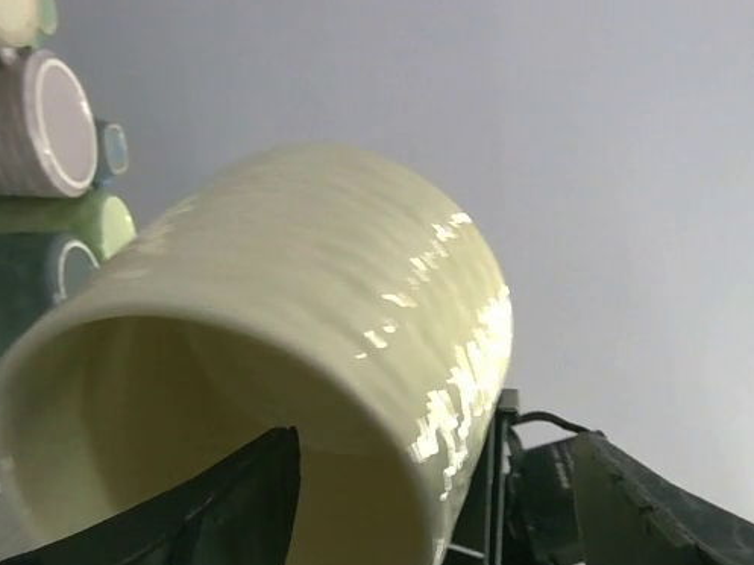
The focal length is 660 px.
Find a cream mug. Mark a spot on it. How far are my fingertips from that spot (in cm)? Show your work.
Where the fingertips would meet: at (433, 439), depth ≈ 14.9 cm
Cream mug: at (299, 307), depth ≈ 10.6 cm
Ahead = object depth − fingertip depth = 10.6 − 14.9 = -4.3 cm
Right of the fingertips ≈ -2.1 cm
Down from the fingertips ≈ -2.6 cm
Total distance = √(ahead² + right² + down²) = √((-4.3)² + (-2.1)² + (-2.6)²) = 5.4 cm
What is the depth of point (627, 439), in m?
0.80
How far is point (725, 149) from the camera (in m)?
0.73
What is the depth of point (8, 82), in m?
0.42
